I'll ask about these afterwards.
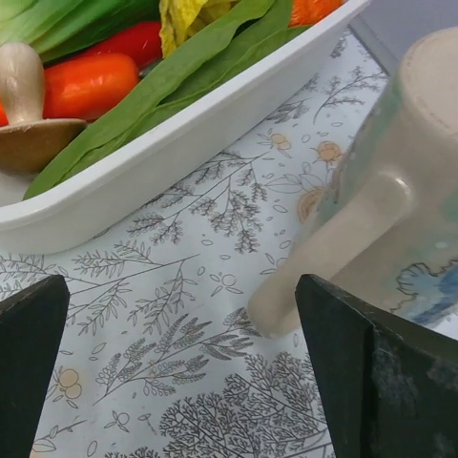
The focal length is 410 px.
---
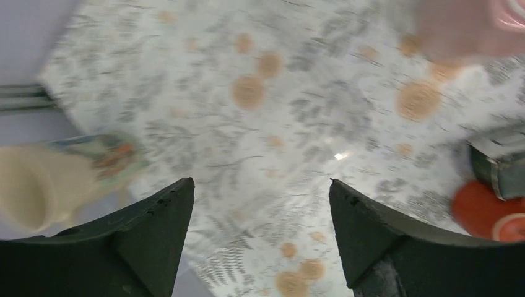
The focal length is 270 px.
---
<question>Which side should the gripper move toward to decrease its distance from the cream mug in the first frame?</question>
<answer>right</answer>
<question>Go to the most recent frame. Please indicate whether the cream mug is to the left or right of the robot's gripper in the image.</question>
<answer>left</answer>
